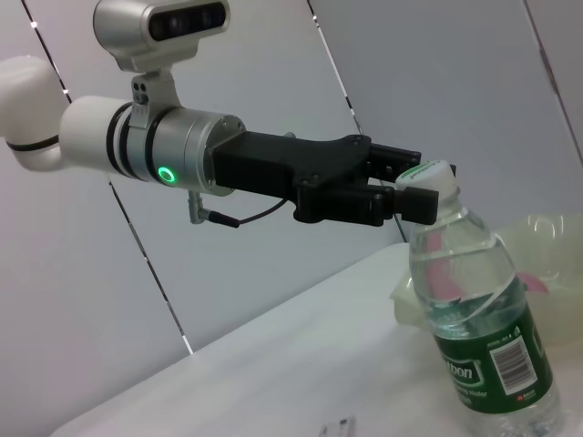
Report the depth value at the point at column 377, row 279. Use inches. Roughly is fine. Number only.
31
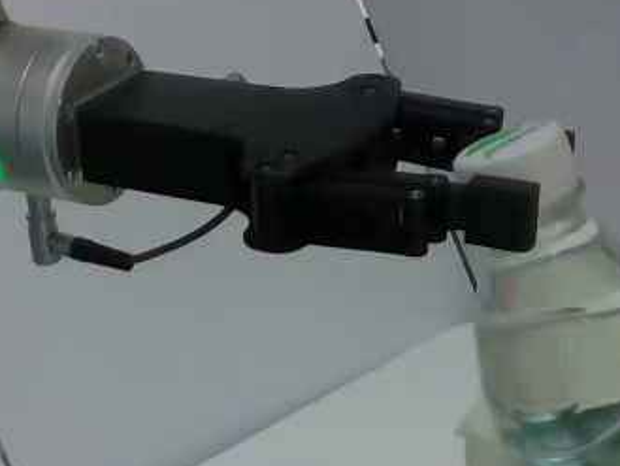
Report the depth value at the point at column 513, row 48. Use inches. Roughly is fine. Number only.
31
